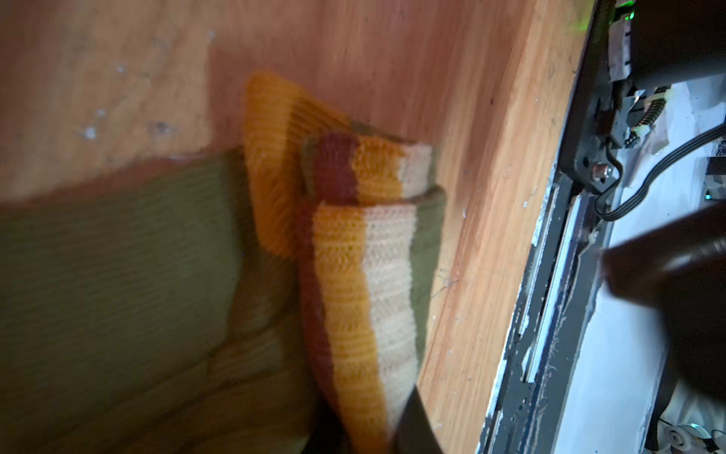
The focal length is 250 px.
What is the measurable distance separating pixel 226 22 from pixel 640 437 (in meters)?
0.712

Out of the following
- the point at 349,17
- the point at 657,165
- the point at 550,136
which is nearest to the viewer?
the point at 349,17

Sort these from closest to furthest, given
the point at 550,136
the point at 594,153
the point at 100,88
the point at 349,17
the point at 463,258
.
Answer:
the point at 100,88
the point at 349,17
the point at 463,258
the point at 550,136
the point at 594,153

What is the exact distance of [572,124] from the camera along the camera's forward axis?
0.170 m

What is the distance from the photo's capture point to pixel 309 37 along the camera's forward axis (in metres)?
0.081

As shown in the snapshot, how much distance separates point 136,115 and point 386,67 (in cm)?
7.8

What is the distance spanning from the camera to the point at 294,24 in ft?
0.257

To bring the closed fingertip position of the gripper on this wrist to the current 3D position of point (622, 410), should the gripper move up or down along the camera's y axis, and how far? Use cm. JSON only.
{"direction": "down", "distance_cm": 18.8}

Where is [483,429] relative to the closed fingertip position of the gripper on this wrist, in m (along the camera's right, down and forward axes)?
(0.078, 0.081, 0.077)

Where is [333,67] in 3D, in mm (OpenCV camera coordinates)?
(-12, -48, 86)

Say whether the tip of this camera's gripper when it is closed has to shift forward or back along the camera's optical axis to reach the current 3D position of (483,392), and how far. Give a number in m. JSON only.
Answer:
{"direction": "forward", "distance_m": 0.064}

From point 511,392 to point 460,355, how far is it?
8.2 cm

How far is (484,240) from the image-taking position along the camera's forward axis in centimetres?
13.9

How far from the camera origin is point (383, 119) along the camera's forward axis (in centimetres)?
9.8

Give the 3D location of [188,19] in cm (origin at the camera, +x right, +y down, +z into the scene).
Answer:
(-4.7, -4.8, 6.6)

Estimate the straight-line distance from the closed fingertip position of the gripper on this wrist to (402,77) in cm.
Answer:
10.4

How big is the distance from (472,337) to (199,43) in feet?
0.551

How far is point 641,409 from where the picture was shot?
0.393 meters

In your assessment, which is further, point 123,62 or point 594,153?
point 594,153

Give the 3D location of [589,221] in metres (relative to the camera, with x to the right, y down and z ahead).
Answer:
(0.181, 0.002, 0.209)

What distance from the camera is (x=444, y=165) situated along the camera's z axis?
4.63 inches

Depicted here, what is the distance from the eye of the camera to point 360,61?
0.297 ft

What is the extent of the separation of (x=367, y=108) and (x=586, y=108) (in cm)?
16.5

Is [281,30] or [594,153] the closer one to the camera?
[281,30]

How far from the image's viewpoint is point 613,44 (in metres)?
0.170

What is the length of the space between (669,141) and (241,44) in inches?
15.79

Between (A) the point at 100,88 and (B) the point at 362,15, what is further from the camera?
(B) the point at 362,15
